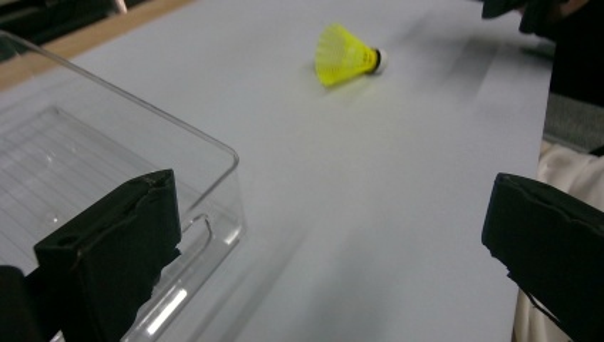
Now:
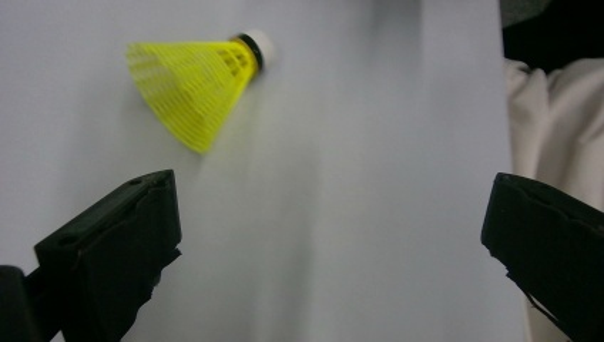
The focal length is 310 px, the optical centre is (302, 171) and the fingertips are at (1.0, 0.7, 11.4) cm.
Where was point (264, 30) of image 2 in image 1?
[387, 52]
